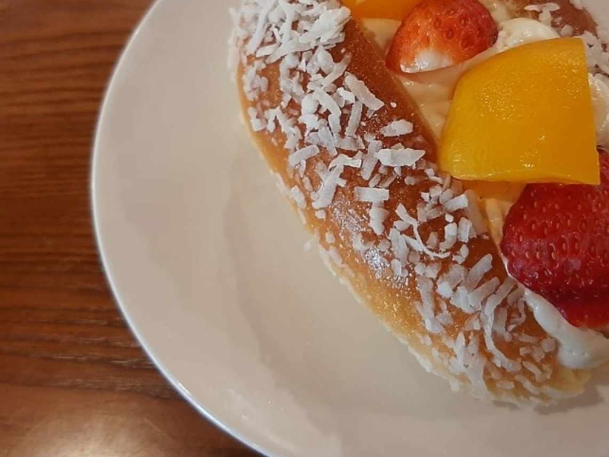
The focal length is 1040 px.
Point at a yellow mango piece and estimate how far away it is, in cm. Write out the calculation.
Position in the image: (523, 118)
Endpoints: (440, 162), (587, 85)
Size in the image = sqrt((587 - 440)**2 + (162 - 85)**2) = 166 px
True size ~ 3.7 cm
Distance from the camera = focal length * true size / size in the image = 1040 * 3.7 / 166 = 23.2 cm
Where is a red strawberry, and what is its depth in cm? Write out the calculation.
Position in the image: (441, 33)
Endpoints: (386, 57), (490, 13)
Size in the image = sqrt((490 - 386)**2 + (57 - 13)**2) = 113 px
True size ~ 2.7 cm
Distance from the camera = focal length * true size / size in the image = 1040 * 2.7 / 113 = 24.8 cm
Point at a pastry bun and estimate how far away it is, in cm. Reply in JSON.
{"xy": [394, 181], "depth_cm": 24.7}
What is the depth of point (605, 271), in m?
0.221
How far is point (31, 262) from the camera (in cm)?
29.5
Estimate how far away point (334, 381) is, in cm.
25.4
